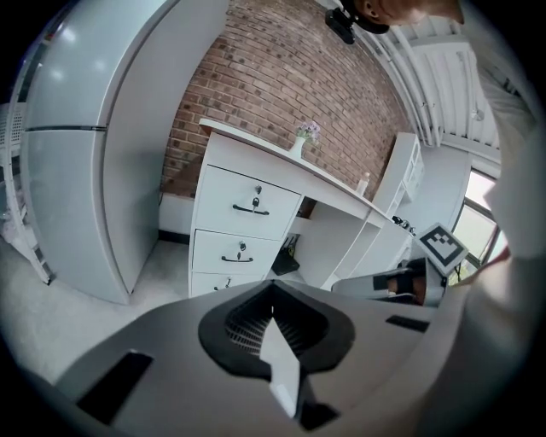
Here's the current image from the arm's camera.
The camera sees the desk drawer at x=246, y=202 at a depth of 362 millimetres.
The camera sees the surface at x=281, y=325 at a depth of 89 millimetres.
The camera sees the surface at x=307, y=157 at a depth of 925 millimetres.
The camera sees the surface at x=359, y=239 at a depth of 908 millimetres.
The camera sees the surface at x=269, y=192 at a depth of 372 millimetres.
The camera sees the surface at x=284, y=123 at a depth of 754 millimetres.
